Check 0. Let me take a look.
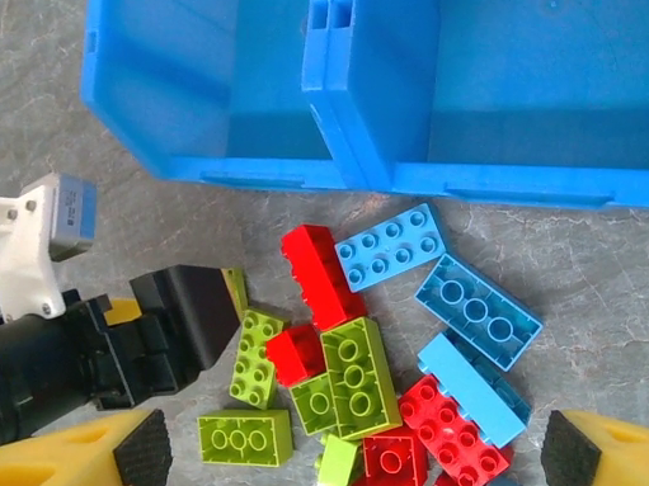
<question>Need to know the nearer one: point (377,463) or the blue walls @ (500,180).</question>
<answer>the blue walls @ (500,180)</answer>
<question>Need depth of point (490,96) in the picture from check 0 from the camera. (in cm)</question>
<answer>about 27.8 cm</answer>
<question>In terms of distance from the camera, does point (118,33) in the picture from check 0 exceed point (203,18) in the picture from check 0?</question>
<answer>nope</answer>
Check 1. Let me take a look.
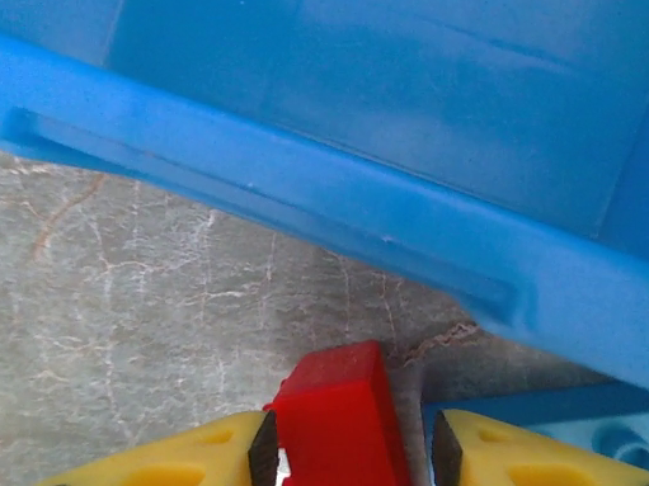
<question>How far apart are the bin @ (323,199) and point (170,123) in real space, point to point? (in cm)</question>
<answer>about 2.3 cm</answer>
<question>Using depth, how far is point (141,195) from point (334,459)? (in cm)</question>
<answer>about 8.0 cm</answer>
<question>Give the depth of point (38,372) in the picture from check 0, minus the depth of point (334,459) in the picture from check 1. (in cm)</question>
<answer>14.5 cm</answer>
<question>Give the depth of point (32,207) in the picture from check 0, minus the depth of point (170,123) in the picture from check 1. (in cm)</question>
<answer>20.9 cm</answer>
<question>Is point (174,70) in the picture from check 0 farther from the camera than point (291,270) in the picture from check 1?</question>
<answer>yep</answer>
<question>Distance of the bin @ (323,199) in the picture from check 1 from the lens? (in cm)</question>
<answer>about 6.5 cm</answer>
